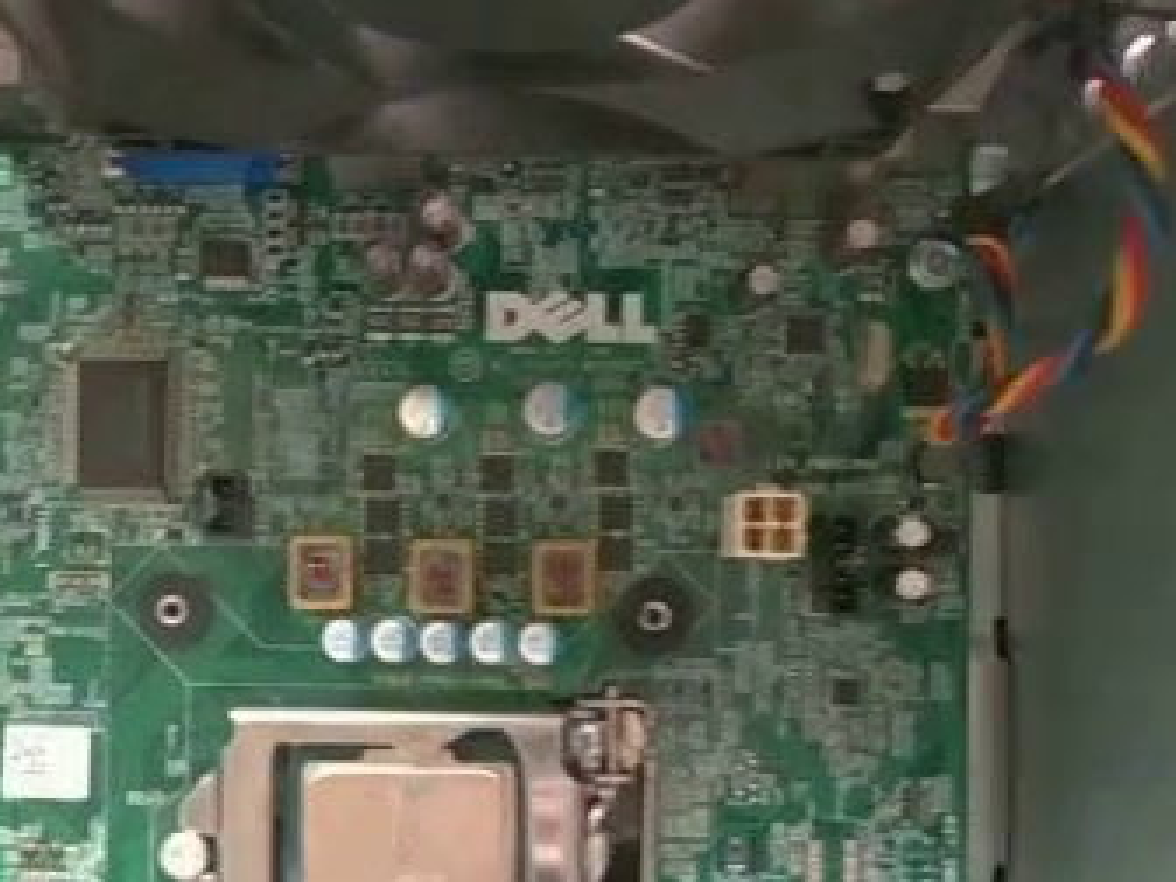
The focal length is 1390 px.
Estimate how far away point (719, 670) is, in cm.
21.6
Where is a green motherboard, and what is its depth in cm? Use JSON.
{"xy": [442, 589], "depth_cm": 20.9}
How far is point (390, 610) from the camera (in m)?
0.21
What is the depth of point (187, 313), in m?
0.21
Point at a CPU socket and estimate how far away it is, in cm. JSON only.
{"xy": [411, 859], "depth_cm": 20.9}
